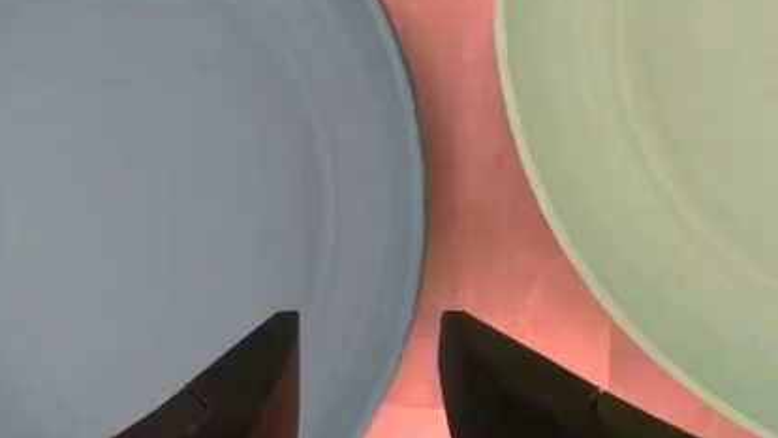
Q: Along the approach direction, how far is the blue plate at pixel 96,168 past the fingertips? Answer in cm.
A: 11.5
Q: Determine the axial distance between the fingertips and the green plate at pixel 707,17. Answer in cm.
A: 8.7
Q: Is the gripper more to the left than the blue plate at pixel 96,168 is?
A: No.
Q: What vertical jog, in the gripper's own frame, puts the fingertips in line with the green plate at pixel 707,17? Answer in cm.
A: 5.7 up
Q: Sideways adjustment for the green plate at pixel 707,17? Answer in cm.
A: 10.1 right
